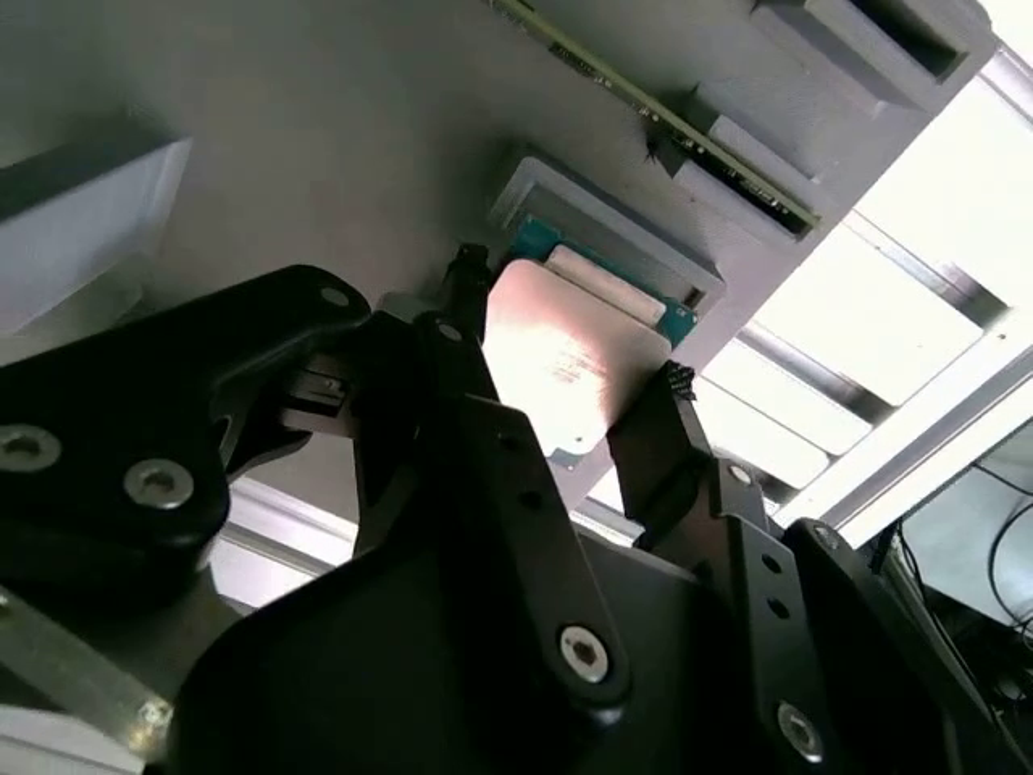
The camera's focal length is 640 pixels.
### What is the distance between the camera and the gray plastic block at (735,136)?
0.123m

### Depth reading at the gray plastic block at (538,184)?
0.140m

